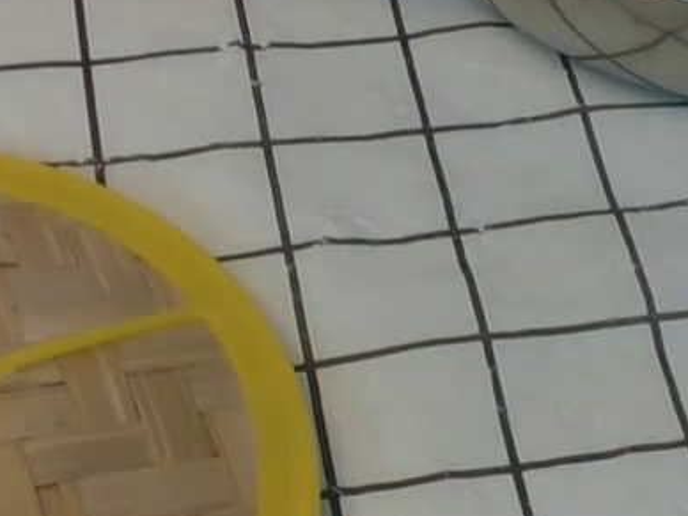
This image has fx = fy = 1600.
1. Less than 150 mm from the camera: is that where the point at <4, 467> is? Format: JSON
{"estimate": false}
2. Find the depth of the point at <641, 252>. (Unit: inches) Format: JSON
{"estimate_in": 17.5}
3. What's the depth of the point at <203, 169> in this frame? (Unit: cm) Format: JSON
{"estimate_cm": 45.8}
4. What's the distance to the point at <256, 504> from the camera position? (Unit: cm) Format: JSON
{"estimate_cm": 37.2}
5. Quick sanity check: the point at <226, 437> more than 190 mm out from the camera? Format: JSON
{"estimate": true}
